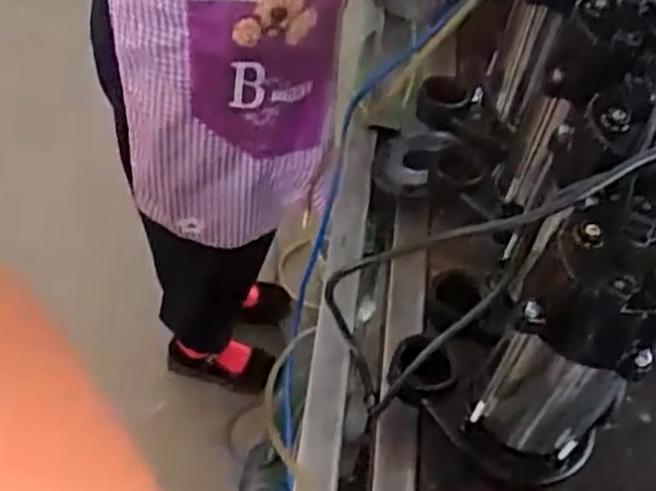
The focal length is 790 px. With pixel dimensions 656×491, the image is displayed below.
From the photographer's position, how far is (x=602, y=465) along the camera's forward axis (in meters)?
0.682

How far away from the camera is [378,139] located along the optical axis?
0.923 meters

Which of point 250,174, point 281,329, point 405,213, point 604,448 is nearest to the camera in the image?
point 604,448

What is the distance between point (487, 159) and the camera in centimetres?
80.0

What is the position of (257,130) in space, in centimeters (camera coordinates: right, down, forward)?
(-8.9, -14.5, 102.2)

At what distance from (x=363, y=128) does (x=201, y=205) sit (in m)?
0.300

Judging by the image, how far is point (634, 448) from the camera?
0.695 m

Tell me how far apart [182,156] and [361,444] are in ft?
1.944

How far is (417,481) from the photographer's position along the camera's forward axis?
2.113 ft

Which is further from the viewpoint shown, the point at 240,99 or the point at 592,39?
the point at 240,99

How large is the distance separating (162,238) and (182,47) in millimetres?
812

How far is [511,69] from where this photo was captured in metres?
0.826

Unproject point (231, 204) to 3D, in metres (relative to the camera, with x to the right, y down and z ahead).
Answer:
(-0.132, -0.055, 1.098)

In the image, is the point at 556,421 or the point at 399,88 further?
the point at 399,88

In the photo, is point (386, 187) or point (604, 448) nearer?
point (604, 448)

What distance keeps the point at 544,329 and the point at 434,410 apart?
0.523 ft

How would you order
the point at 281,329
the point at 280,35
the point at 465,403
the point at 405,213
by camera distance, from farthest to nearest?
the point at 281,329, the point at 280,35, the point at 405,213, the point at 465,403

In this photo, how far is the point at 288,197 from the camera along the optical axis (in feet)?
3.672

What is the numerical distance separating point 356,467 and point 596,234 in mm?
973

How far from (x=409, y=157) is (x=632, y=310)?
17.67 inches

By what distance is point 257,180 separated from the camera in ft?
3.486

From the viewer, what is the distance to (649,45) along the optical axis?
61.9cm

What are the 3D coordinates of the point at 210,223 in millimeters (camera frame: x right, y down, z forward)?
(-165, -30, 1129)
